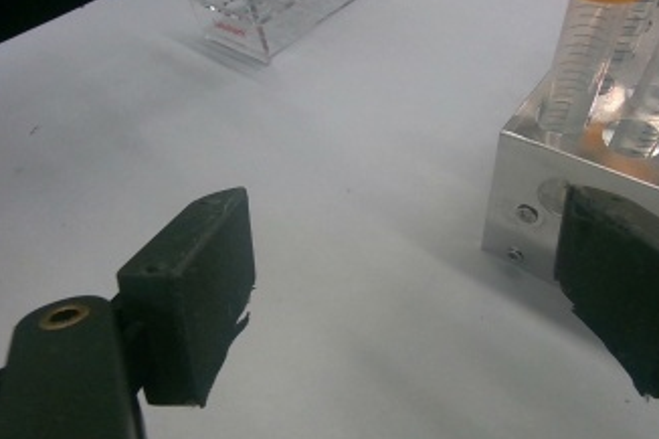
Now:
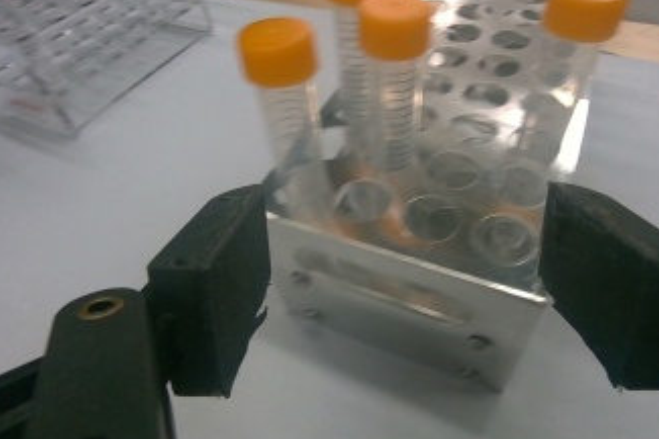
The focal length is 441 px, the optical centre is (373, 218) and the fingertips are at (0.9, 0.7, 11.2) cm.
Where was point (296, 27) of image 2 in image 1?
out of view
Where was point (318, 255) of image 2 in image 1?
[571, 189]
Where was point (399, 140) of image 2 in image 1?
out of view
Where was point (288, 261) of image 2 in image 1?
[523, 193]
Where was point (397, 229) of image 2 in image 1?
out of view
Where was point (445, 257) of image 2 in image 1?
out of view
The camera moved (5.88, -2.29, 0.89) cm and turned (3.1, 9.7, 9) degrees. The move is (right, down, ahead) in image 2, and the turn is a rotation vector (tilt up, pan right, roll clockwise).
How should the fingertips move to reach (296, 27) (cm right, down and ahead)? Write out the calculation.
Same point in image 1: out of view, so can't triangulate
Depth by eye ≈ 11.8 cm
Right of the camera = (x - centre x) · depth / focal length = (296 - 373) · 11.8 / 441 = -2.1 cm
Down from the camera = (y - centre y) · depth / focal length = (27 - 218) · 11.8 / 441 = -5.1 cm
Offset = (right, down, depth) - fingertips = (-2.1, -5.1, 11.8) - (0.9, 0.7, 11.2) = (-3.0, -5.8, 0.6) cm
Between the fingers? no
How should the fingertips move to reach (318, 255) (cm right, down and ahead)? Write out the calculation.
Same point in image 1: (571, 189)
Lens distortion: small
With the camera's turn undone = (571, 189) rotated by (-3.1, -9.7, -9) degrees = (482, 191)
Shift in x = 482 - 318 = 164 px
Pixels from centre = 482 - 373 = 109 px
Depth = (focal length · move right - pixels from centre · move ahead) / shift = (441 · 5.88 - 109 · 0.89) / 164 = (2593.08 - 97.01) / 164 = 2496.07 / 164 = 15.2 cm
Right of the camera = (x - centre x) · depth / focal length = (318 - 373) · 15.2 / 441 = -1.9 cm
Down from the camera = (y - centre y) · depth / focal length = (255 - 218) · 15.2 / 441 = 1.3 cm
Offset = (right, down, depth) - fingertips = (-1.9, 1.3, 15.2) - (0.9, 0.7, 11.2) = (-2.8, 0.6, 4.0) cm
Between the fingers? no
